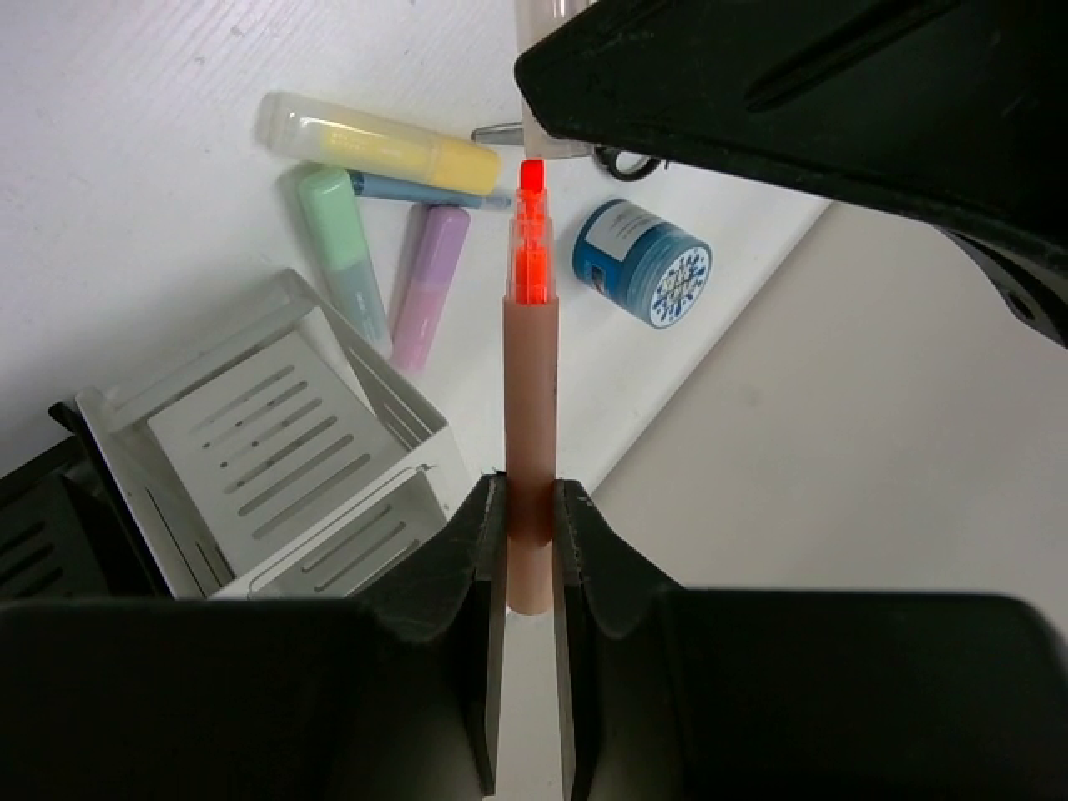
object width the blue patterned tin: 6 cm
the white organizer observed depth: 26 cm
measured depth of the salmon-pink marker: 13 cm
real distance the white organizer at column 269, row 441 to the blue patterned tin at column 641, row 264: 25 cm
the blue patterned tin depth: 41 cm
